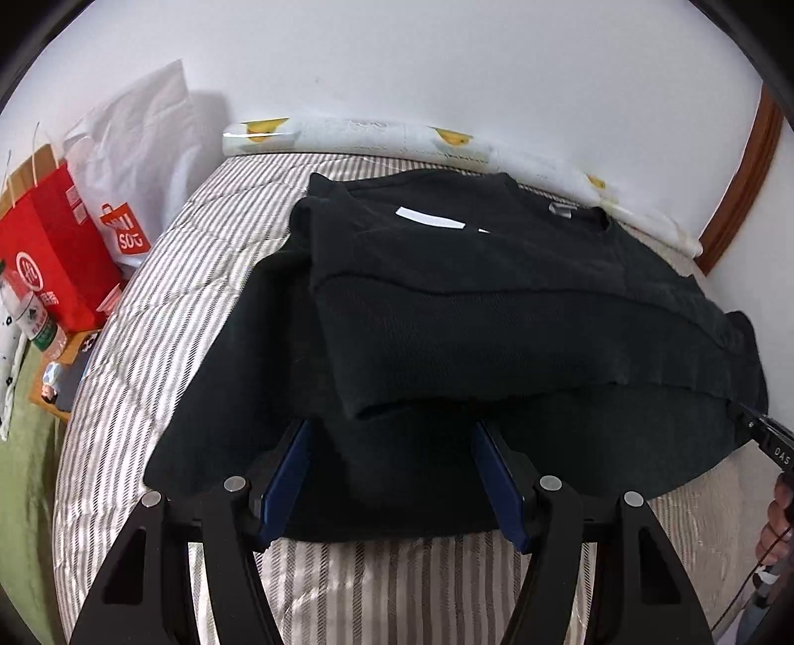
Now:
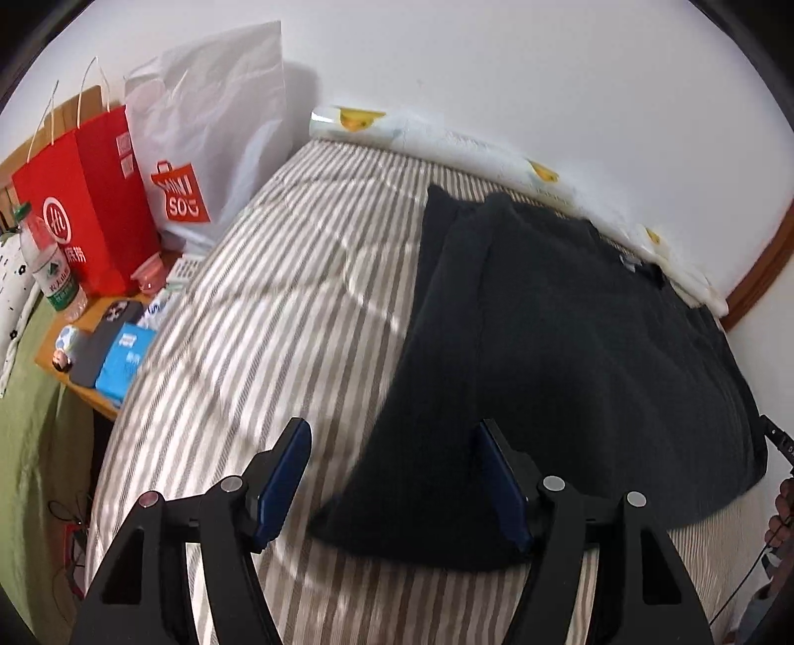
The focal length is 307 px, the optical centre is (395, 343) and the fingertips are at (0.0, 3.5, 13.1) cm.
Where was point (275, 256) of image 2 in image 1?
[182, 268]
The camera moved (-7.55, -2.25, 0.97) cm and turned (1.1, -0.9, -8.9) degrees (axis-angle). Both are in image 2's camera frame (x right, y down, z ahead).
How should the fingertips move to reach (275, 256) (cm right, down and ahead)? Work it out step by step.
Same point in image 1: (182, 268)
Lens distortion: too large to triangulate
Estimated depth: about 19.1 cm
Right of the camera: about -8.1 cm
Down from the camera: about -5.8 cm
Offset = (right, down, depth) - fingertips = (-8.1, -5.8, 19.1) - (0.0, 3.5, 13.1) = (-8.1, -9.3, 6.0) cm
Between the fingers? no
